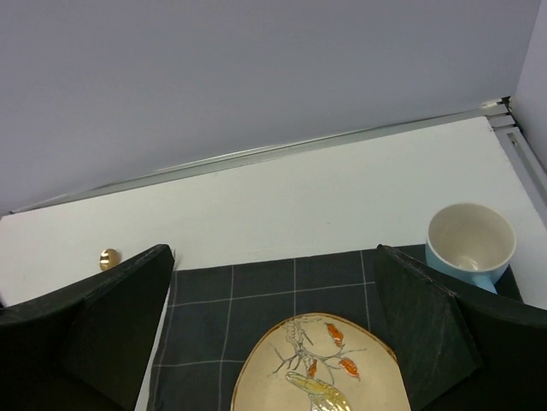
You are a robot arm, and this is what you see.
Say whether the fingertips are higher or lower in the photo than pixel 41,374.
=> Higher
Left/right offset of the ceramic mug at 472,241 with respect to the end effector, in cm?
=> 23.0 cm to the right
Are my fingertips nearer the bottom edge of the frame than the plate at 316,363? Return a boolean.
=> False
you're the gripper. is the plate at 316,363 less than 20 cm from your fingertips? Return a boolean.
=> False
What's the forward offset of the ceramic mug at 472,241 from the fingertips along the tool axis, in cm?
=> ~13.8 cm
